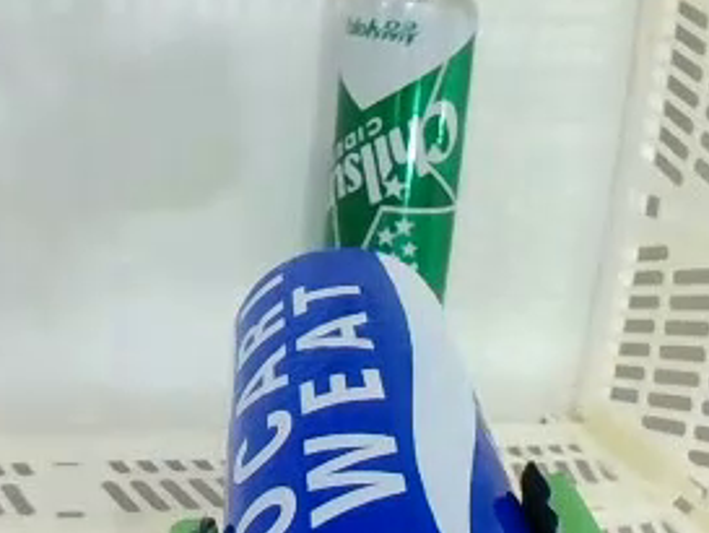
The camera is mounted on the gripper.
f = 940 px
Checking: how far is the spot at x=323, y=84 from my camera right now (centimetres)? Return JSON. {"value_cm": 38.5}
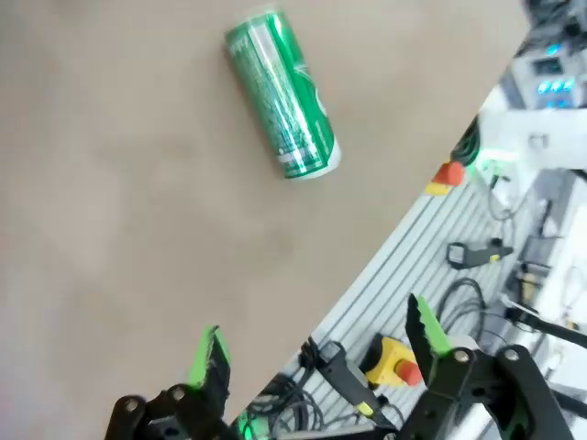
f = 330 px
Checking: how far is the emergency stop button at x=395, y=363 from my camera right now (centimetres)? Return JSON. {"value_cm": 51.8}
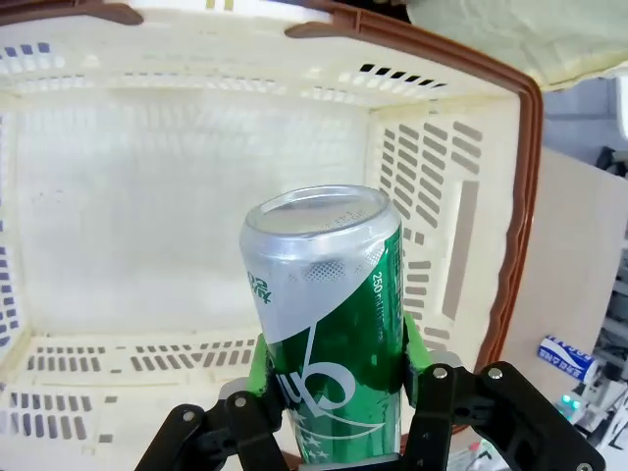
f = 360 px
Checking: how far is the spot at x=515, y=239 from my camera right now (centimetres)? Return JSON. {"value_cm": 19.9}
